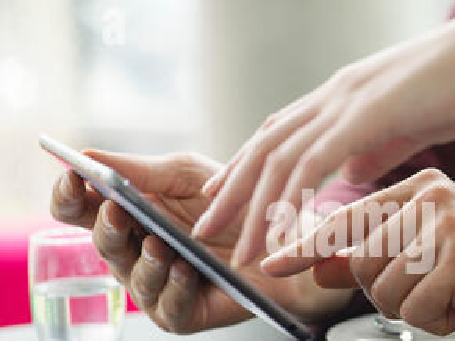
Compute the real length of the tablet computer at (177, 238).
197 millimeters

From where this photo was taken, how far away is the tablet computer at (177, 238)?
874 millimeters

